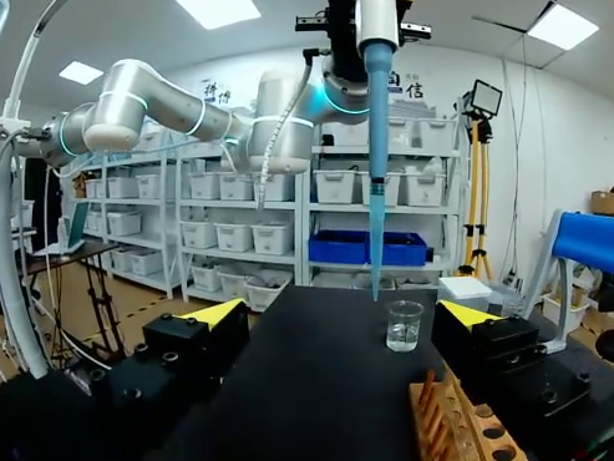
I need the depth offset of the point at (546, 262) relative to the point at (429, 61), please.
-1.73 m
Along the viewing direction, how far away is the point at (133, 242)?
2.39 m
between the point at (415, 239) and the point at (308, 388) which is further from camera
the point at (415, 239)
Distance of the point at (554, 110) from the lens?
1.71 m
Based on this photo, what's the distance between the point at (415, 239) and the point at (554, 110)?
2.35 m
